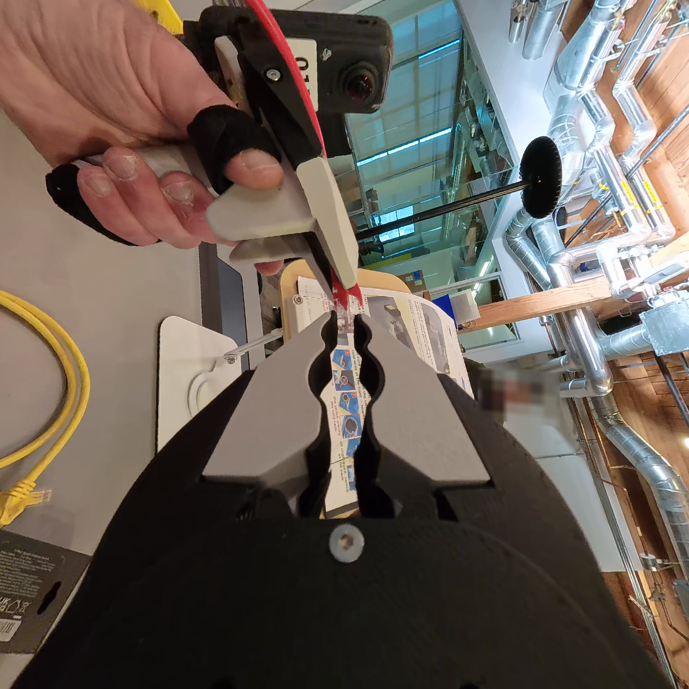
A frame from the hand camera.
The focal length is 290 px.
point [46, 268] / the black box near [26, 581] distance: 24.4 cm
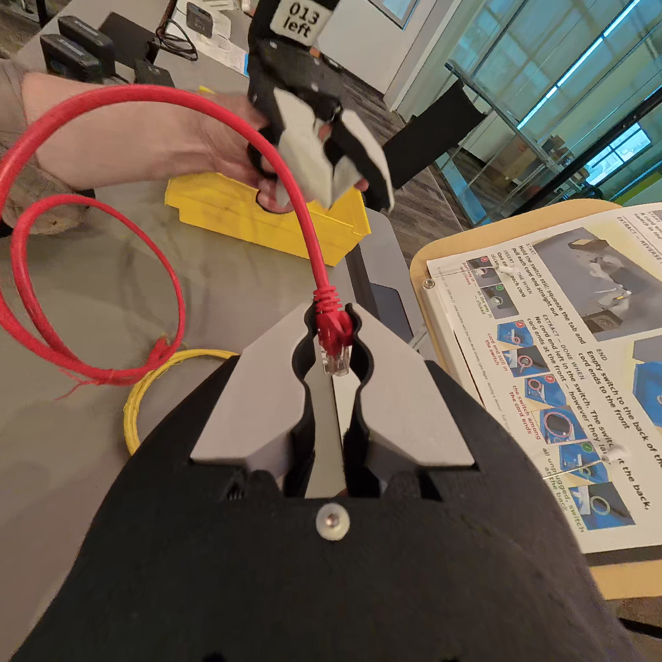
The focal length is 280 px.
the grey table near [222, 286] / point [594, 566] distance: 44.6 cm
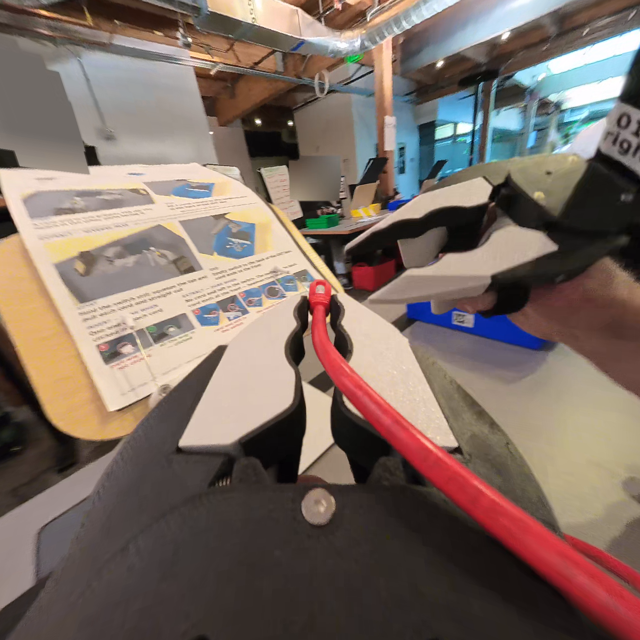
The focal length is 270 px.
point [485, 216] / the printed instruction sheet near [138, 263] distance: 33.7 cm
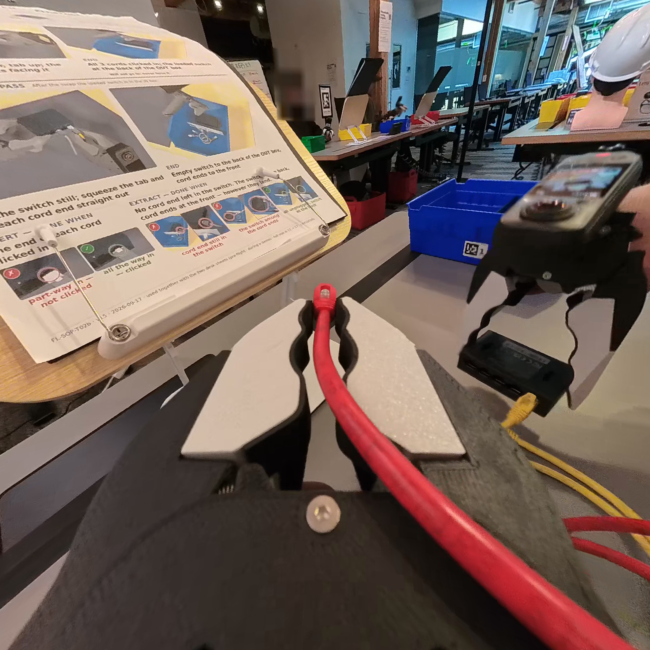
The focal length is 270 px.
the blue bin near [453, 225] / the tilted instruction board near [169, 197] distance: 46.5 cm
